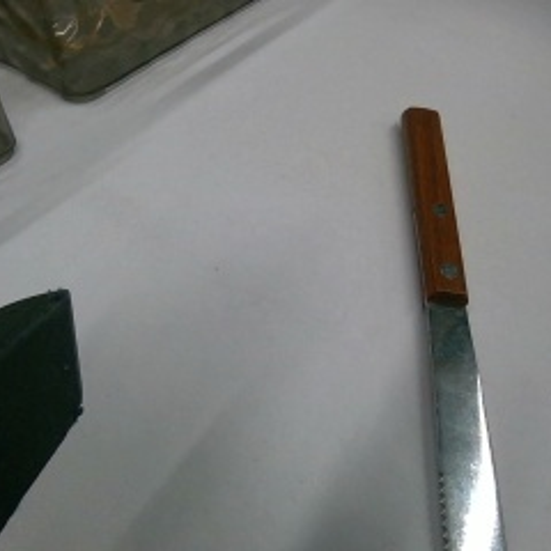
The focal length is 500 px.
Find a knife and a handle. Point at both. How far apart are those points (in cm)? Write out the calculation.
Knife: at (469, 513), depth ≈ 12.2 cm
Handle: at (439, 246), depth ≈ 16.4 cm
Offset across the image ≈ 6.8 cm
Depth offset = 16.4 - 12.2 = 4.2 cm
Total distance = sqrt(offset across the image^2 + depth offset^2) = sqrt(6.8^2 + 4.2^2) = 8.0 cm
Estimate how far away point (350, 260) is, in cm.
17.3
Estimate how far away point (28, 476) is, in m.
0.071
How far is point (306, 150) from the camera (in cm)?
20.6
